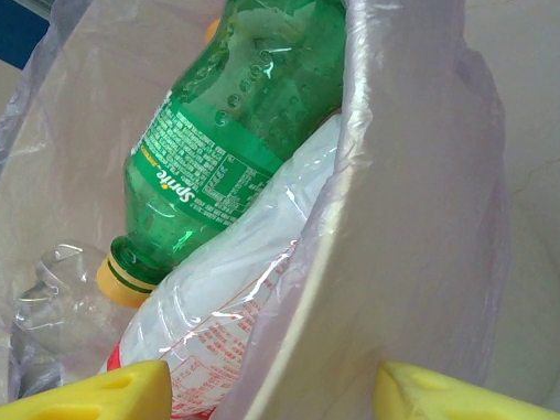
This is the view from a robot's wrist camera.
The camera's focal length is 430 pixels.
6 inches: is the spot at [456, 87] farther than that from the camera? Nope
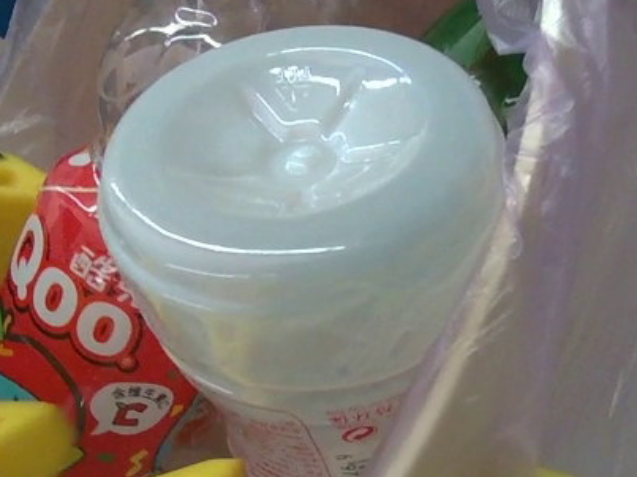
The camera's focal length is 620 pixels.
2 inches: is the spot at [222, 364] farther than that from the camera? Yep
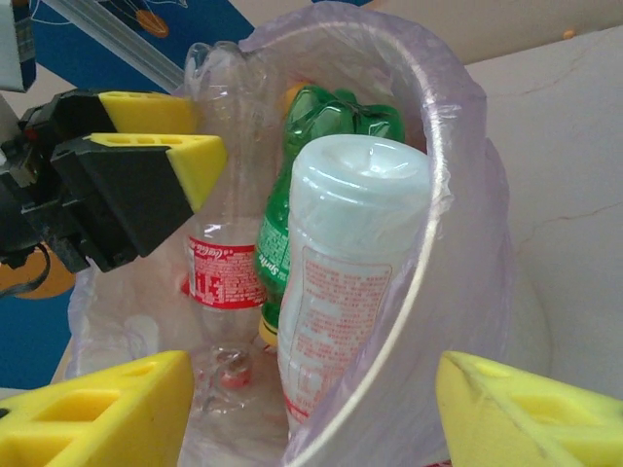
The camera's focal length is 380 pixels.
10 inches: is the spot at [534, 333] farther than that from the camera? Yep
